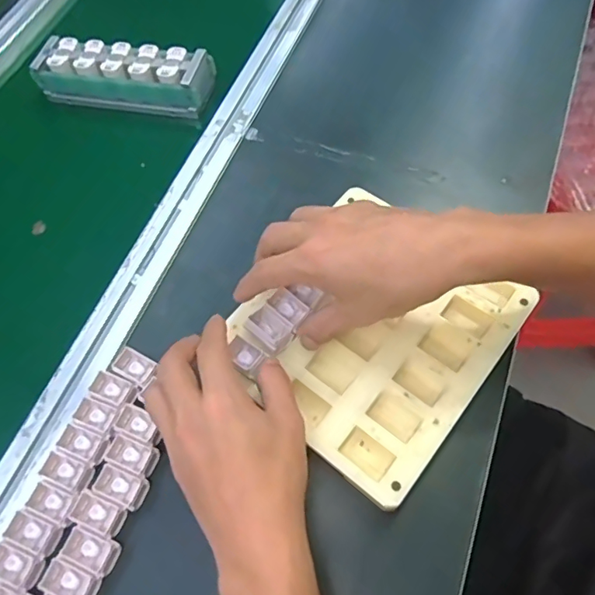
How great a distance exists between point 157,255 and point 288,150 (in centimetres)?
16.7

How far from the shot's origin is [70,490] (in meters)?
0.36

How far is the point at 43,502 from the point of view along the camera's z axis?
0.36m

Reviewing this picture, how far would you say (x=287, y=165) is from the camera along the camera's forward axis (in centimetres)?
49.3

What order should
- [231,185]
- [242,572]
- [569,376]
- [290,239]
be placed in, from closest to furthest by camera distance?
[242,572], [290,239], [231,185], [569,376]

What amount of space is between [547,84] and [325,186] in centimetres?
26.6

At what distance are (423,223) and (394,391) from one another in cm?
12.4

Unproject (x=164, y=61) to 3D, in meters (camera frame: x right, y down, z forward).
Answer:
(-0.140, -0.248, 0.531)

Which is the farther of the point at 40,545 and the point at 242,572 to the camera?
the point at 40,545

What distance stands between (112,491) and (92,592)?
0.06 meters

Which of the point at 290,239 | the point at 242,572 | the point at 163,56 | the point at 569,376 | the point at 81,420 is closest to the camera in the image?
the point at 242,572

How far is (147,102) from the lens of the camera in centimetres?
55.3

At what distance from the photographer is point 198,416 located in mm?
290

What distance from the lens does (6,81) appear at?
591mm

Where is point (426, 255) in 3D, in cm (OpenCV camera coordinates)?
(7.5, -2.5, 29.6)

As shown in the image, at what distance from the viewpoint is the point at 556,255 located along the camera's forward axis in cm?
29.3

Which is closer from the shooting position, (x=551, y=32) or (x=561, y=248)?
(x=561, y=248)

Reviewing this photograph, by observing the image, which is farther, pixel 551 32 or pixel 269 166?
pixel 551 32

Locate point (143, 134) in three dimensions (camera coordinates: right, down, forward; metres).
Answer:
(-0.175, -0.185, 0.574)

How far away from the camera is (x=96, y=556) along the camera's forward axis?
1.123 ft

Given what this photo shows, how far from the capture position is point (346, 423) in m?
0.35

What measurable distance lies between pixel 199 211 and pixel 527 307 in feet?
0.98

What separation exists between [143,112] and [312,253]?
1.164ft
